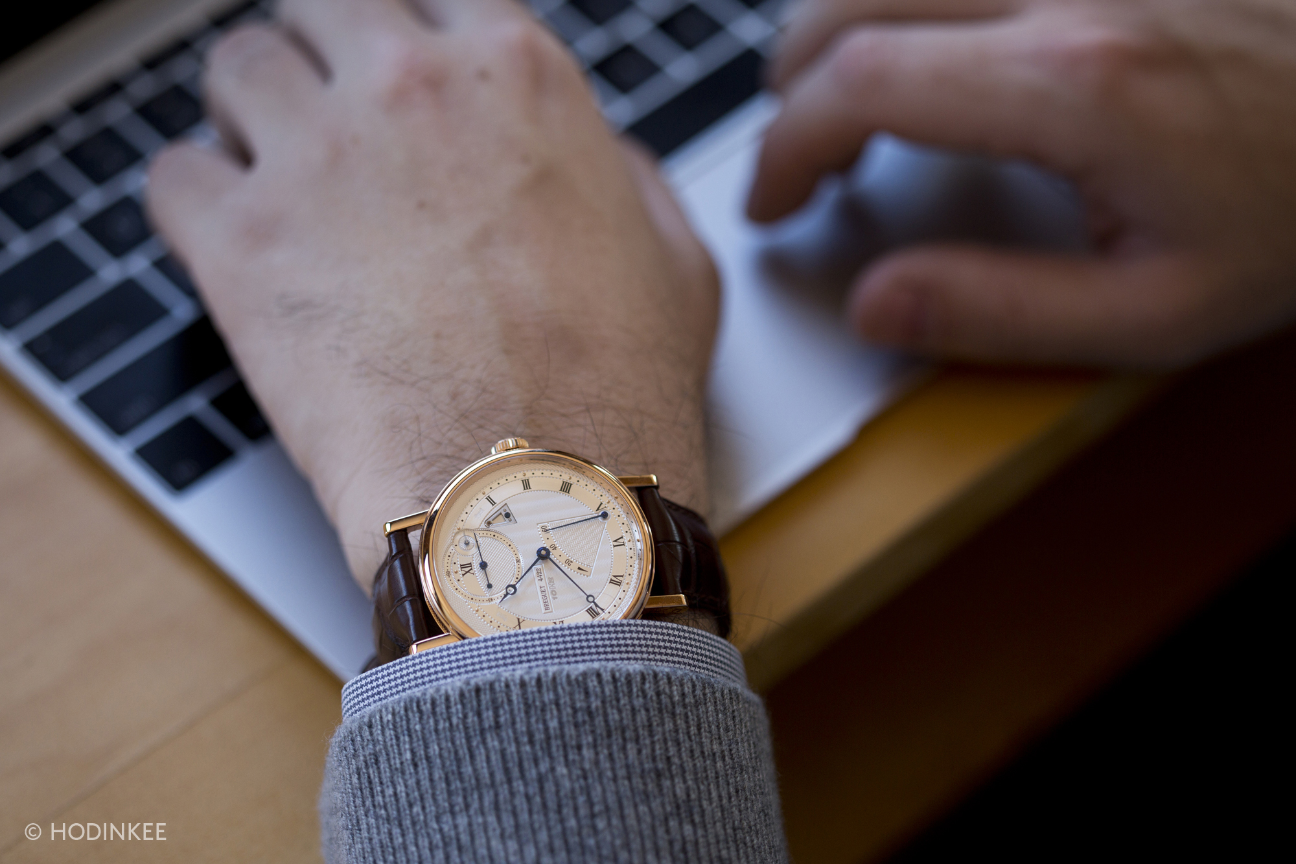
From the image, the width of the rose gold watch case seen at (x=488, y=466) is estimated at 0.041 m.
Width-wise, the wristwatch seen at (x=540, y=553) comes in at 0.034 m.
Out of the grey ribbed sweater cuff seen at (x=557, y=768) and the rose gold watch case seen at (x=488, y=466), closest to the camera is the grey ribbed sweater cuff.
